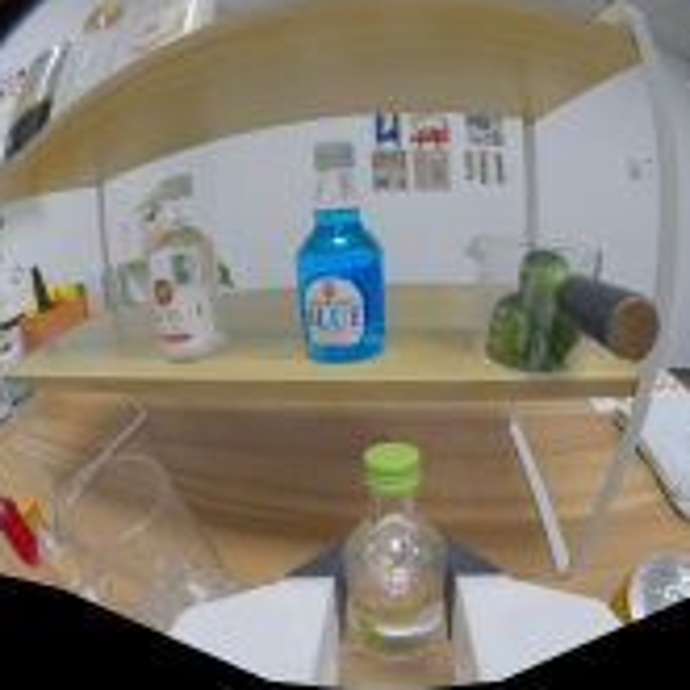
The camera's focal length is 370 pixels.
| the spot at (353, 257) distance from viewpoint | 15 cm |
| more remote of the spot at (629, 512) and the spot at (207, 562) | The spot at (629, 512) |
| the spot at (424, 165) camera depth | 172 cm |
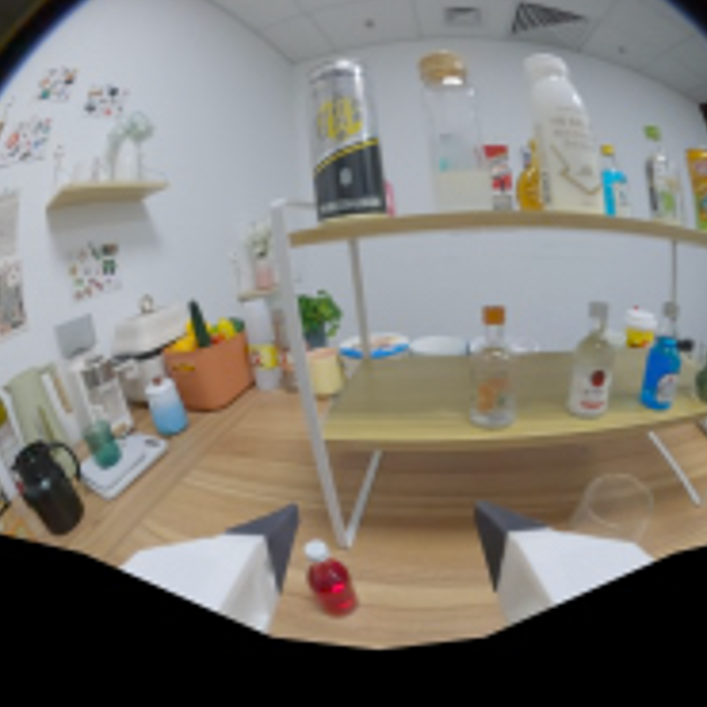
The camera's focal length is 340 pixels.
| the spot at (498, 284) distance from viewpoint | 188 cm |
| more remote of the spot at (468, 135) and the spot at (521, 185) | The spot at (521, 185) |
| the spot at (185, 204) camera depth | 105 cm |
